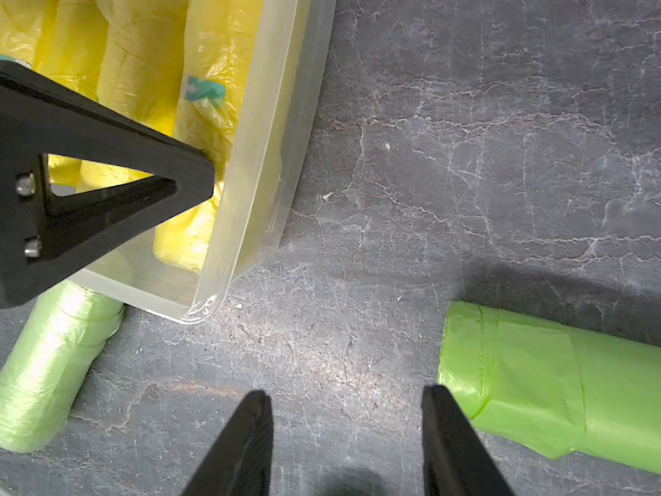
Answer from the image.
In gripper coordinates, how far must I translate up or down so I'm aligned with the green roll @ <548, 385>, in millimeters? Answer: 67 millimeters down.
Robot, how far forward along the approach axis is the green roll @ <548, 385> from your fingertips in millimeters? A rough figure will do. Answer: 66 millimeters.
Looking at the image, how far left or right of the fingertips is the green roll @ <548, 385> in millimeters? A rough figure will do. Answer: 91 millimeters to the right.
